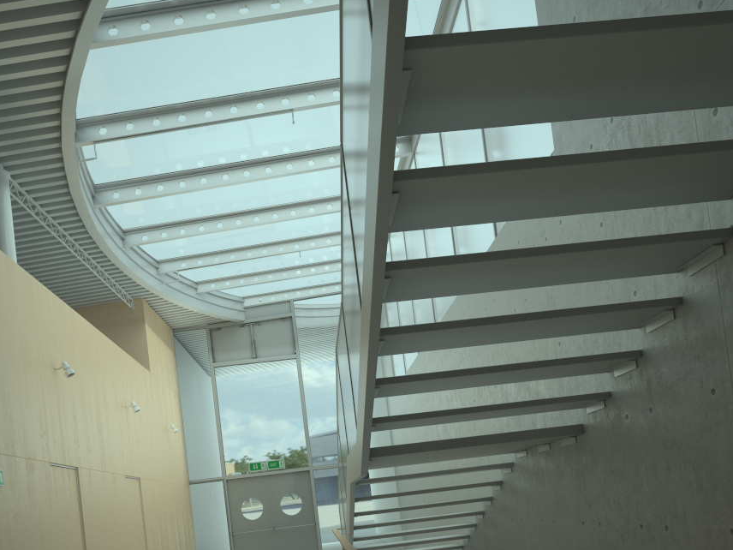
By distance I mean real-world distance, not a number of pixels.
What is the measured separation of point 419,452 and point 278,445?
1195 cm

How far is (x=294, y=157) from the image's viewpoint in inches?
428

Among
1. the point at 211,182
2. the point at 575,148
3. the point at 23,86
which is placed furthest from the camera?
the point at 211,182

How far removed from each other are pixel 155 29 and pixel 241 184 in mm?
4071

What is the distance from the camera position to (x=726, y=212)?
334 cm

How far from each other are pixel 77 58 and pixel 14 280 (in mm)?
2271

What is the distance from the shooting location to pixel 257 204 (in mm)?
12216

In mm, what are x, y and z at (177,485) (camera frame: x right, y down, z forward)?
(-3911, 4231, 14431)

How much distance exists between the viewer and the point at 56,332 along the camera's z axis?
8.67m

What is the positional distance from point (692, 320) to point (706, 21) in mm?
1625

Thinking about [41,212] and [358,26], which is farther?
[41,212]

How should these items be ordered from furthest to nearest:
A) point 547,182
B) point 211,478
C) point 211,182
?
point 211,478 > point 211,182 > point 547,182

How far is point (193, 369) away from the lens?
54.7 ft

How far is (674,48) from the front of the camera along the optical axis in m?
2.48

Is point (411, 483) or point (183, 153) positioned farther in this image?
point (411, 483)

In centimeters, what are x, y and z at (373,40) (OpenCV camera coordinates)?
(2, -67, 245)

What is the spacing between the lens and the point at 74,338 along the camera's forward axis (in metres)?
9.33

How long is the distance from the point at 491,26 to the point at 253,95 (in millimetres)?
3243

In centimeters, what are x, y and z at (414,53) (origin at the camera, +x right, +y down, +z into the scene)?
(14, -60, 232)

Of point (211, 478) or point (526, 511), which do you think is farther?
point (211, 478)

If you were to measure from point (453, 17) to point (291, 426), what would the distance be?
10402 millimetres

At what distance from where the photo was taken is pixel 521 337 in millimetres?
3990

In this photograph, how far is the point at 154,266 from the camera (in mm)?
13695
